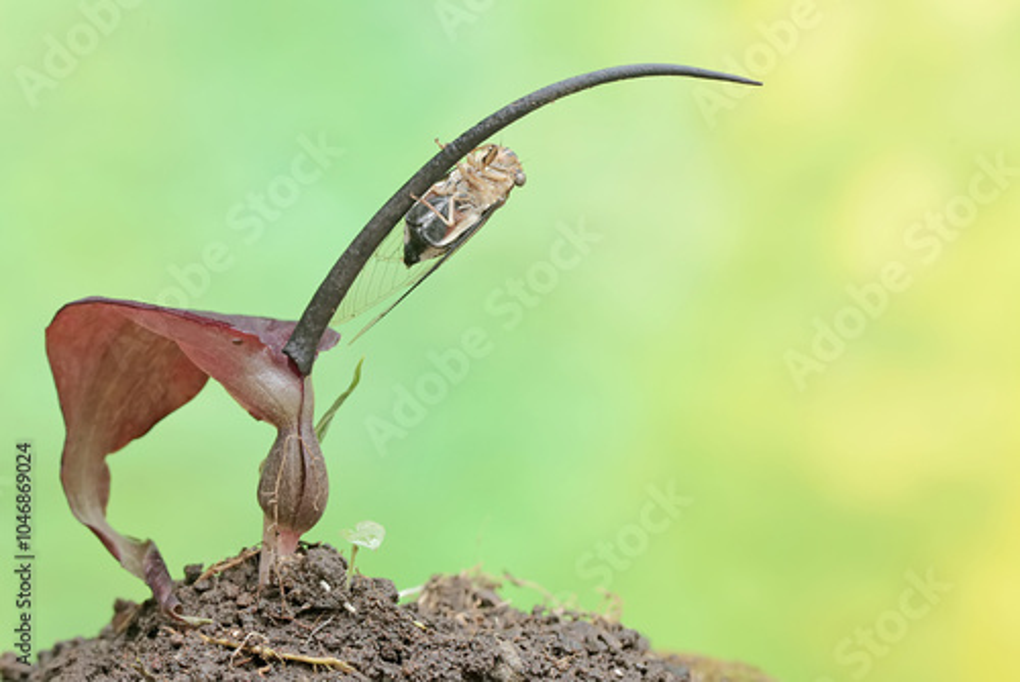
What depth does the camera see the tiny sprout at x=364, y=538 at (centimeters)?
27.8
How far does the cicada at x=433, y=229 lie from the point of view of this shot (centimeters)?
29.5
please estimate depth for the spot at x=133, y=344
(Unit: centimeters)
29.0
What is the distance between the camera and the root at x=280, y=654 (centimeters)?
26.3
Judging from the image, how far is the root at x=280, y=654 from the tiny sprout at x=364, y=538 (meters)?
0.024
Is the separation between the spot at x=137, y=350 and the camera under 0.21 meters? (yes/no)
No
